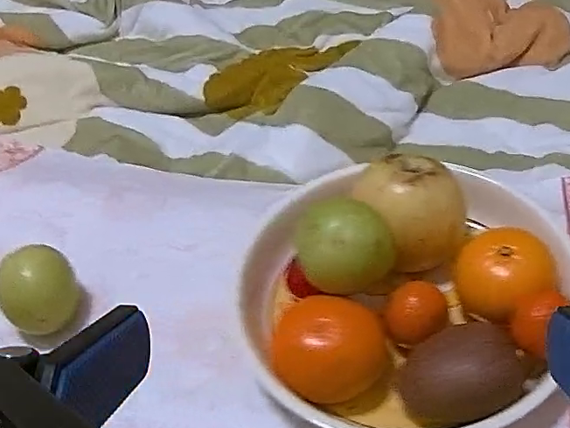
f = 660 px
I want the one farther from the camera, the kiwi or the green apple @ (35, 282).
The green apple.
Does the kiwi fit in 4 cm of space side to side?
No.
